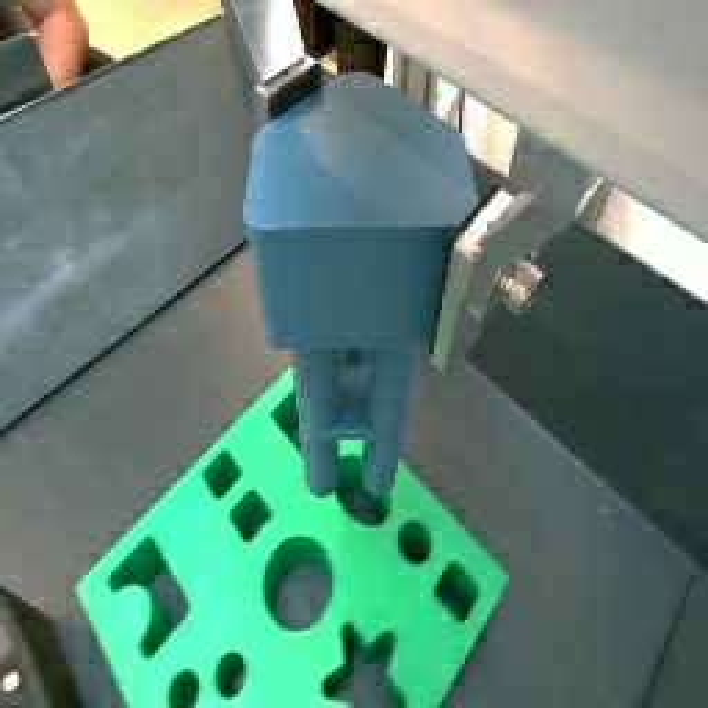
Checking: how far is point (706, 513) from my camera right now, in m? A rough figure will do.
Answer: 0.35
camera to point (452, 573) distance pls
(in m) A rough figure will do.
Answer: 0.34
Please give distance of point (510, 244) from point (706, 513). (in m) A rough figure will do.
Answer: 0.38
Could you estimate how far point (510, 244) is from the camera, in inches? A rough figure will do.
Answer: 4
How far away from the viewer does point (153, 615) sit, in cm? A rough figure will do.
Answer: 32
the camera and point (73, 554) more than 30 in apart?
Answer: no
